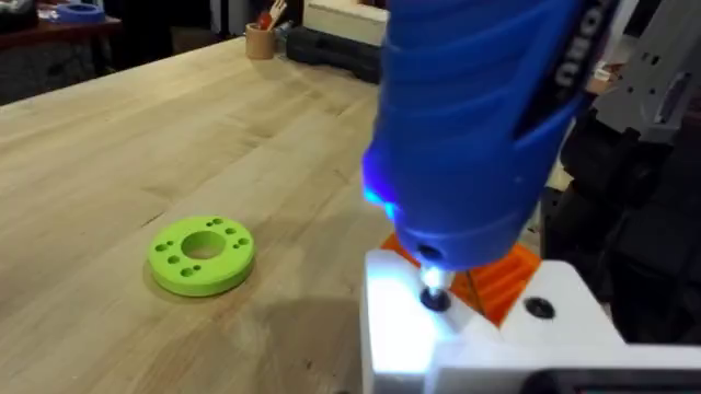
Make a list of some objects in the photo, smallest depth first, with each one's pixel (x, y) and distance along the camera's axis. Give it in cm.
- lime green plastic disc: [196, 256], 36.2 cm
- wooden cup: [260, 44], 82.2 cm
- red utensil: [264, 20], 82.6 cm

